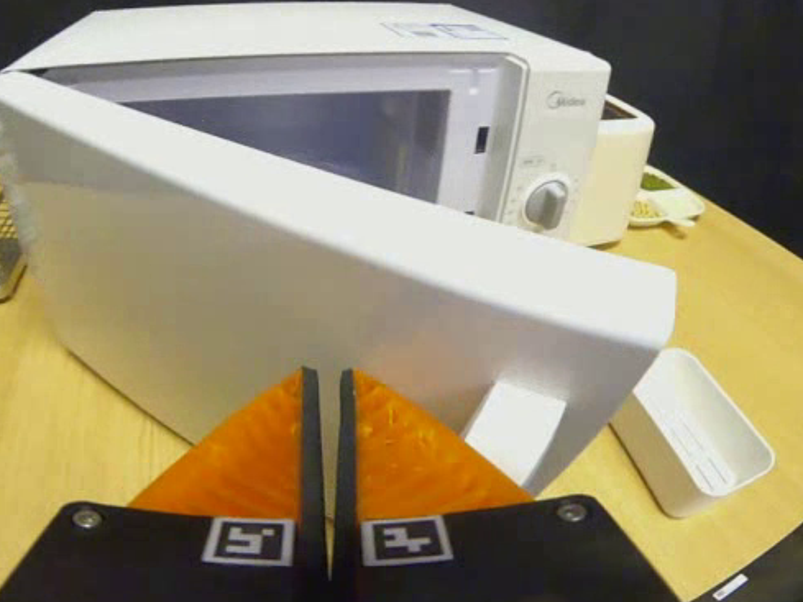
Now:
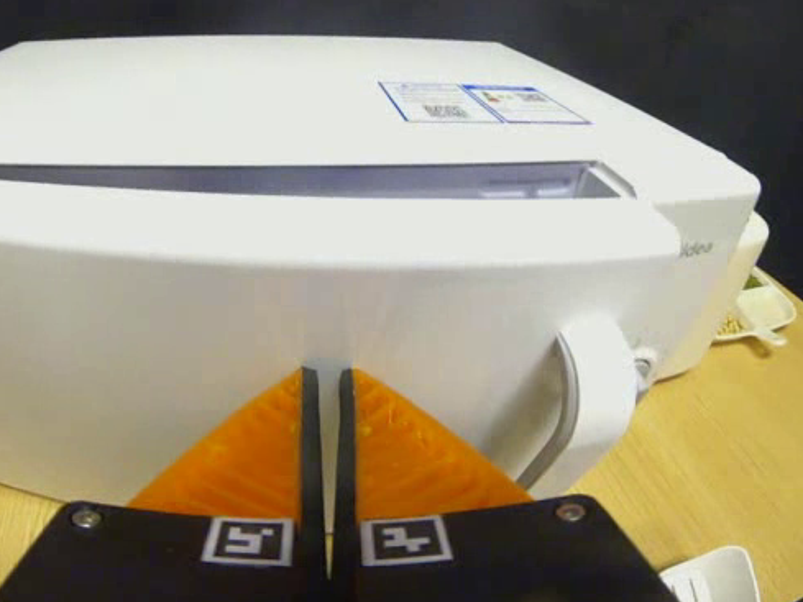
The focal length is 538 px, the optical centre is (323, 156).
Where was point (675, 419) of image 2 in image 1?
hidden
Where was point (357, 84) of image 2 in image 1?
[370, 25]
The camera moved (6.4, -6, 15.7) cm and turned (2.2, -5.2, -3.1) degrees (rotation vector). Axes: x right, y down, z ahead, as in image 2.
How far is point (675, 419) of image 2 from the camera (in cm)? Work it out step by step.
Match in image 1: hidden, so can't triangulate
Depth: about 28.5 cm
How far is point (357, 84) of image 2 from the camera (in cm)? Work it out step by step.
Match in image 1: (370, 25)
Lens distortion: too large to triangulate
Depth: about 25.2 cm
